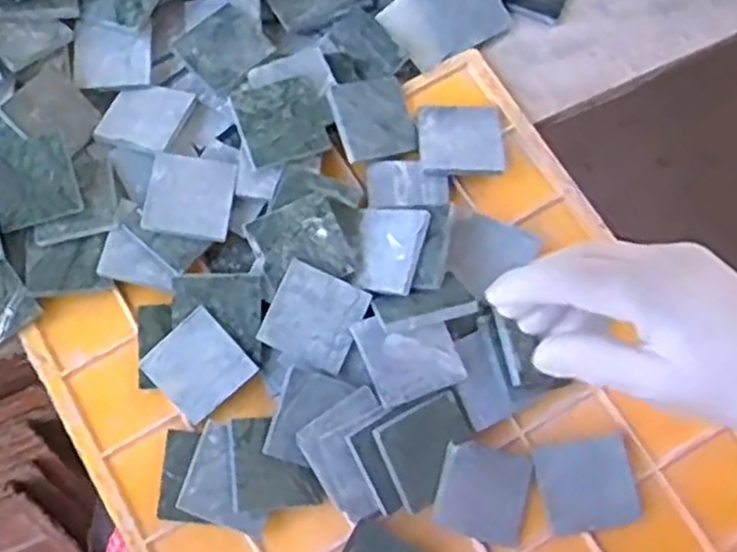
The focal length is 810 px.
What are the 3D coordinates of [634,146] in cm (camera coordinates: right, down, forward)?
(33.8, -16.7, 109.3)

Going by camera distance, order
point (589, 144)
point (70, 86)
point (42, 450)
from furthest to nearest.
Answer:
1. point (589, 144)
2. point (42, 450)
3. point (70, 86)

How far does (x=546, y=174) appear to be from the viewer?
505mm

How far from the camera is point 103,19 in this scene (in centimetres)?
49.1

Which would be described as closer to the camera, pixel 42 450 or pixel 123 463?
pixel 123 463

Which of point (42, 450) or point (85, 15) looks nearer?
point (85, 15)

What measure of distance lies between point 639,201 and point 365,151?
69.0 centimetres

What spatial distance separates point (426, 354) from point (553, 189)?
13.7 cm

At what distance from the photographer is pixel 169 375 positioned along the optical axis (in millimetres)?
437

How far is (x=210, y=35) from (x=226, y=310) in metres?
0.178

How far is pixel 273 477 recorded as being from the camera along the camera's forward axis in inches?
16.77

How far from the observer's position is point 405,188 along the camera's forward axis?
0.485 m

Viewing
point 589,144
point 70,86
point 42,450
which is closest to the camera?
point 70,86

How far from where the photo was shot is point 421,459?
0.433 m

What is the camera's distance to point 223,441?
426 mm

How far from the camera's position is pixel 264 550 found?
17.11 inches

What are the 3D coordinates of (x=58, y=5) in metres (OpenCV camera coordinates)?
(-0.194, -0.170, 0.486)

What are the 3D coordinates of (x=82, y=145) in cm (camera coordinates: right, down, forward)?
(-17.5, -8.0, 47.7)

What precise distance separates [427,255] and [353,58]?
14.7cm

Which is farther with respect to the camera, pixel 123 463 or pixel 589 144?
pixel 589 144

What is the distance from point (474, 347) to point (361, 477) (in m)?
0.092

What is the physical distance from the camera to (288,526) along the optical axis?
0.442m

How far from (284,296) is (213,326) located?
0.043 metres
